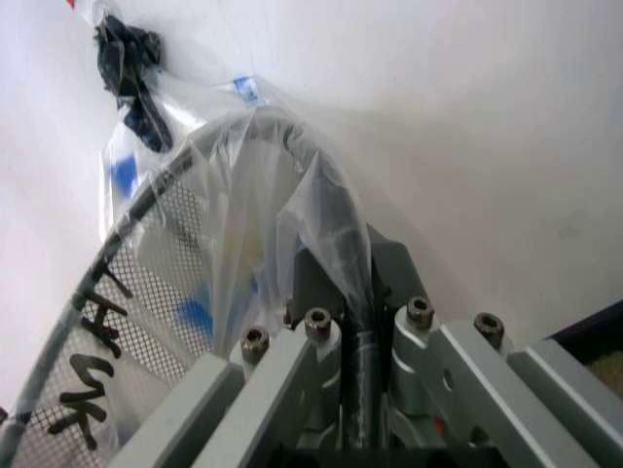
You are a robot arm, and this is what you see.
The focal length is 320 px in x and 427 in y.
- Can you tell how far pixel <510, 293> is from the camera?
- 40.2 centimetres
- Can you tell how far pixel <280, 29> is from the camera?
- 34.8 centimetres
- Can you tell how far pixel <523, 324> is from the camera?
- 41.3 centimetres
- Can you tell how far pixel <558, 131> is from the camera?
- 32.9 centimetres
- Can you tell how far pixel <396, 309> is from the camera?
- 9.8 centimetres
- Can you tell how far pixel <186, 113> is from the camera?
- 35.2 centimetres
